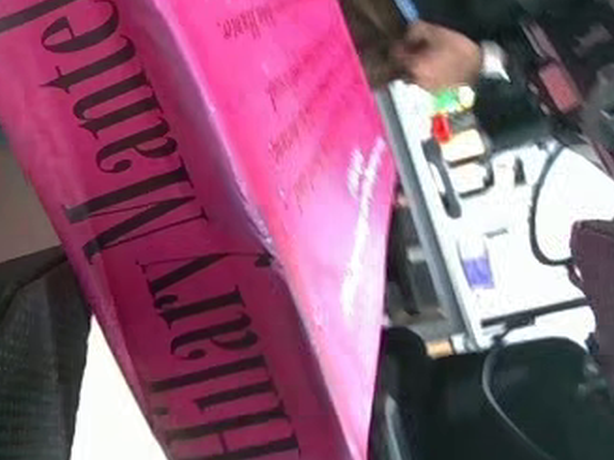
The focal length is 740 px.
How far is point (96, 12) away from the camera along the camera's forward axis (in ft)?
0.23

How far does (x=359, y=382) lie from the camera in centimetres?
10.4

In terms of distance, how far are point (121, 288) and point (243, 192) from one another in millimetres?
17

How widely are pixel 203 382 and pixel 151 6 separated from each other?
0.136 ft

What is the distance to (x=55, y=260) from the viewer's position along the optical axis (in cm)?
8.8

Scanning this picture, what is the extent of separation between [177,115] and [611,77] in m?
0.25

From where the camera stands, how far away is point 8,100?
0.07 meters

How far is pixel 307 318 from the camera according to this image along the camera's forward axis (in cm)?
8.3

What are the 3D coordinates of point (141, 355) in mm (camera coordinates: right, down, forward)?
(-18, 14, 82)

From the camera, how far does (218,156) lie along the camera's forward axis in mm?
75

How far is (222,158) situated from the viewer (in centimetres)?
7.5

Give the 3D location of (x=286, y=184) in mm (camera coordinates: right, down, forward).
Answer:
(-3, -6, 96)

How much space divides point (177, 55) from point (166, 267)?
0.02 m

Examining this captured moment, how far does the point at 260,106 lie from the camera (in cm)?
9.5

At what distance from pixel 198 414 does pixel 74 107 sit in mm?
38

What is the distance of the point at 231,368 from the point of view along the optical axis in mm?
83

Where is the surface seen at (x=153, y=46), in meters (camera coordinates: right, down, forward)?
(-0.015, -0.018, 0.070)
